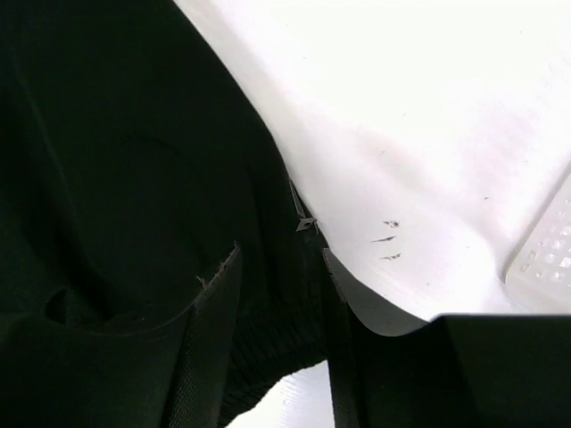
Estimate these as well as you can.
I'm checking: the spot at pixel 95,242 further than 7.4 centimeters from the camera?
Yes.
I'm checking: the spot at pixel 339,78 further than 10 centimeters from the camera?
Yes.
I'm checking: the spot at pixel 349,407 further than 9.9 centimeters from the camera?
No.
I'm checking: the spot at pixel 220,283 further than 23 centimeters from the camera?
No.
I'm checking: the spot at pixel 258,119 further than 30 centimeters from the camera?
No.
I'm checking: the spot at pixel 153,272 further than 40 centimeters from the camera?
No.
